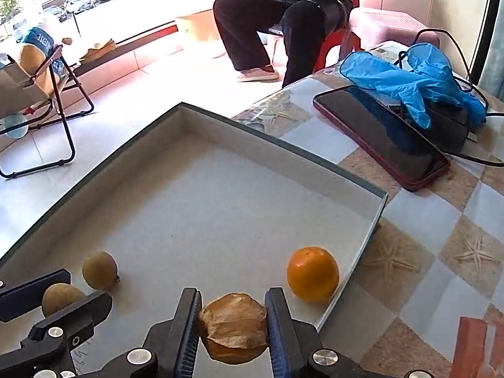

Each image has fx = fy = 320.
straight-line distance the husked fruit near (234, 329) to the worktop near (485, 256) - 24.1 centimeters
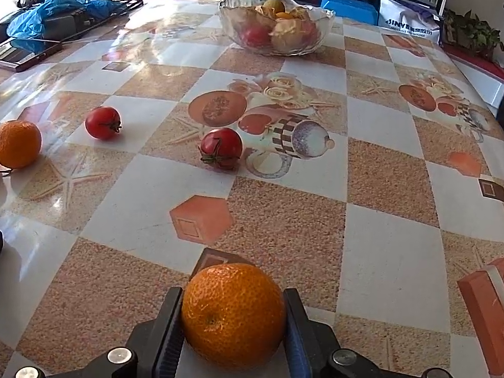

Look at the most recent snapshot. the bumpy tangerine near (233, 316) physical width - 3.5 centimeters
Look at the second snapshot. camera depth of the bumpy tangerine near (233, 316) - 9.5 centimeters
